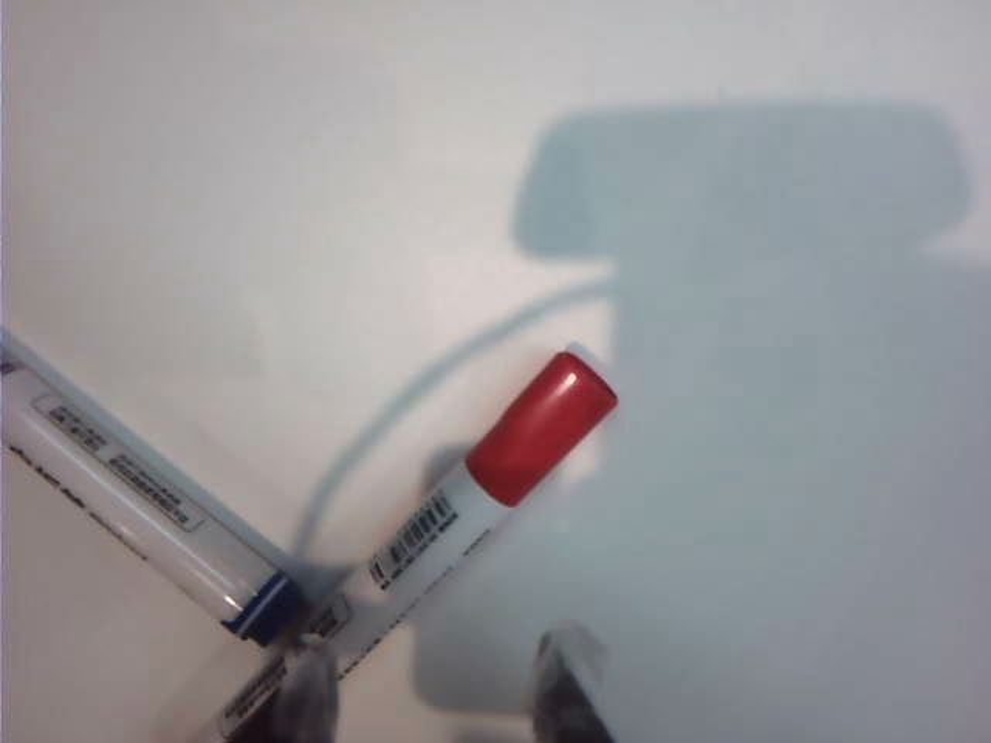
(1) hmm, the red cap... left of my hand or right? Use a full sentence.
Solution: In the photo, the red cap is found to the right of the gripper.
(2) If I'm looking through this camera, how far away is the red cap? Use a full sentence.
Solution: From the viewpoint of this photo, the red cap is 13.6 cm away.
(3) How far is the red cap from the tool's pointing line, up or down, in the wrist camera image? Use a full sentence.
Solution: For the arm to point straight at the red cap, its up/down shift in the gripper's own frame is 0.6 cm up.
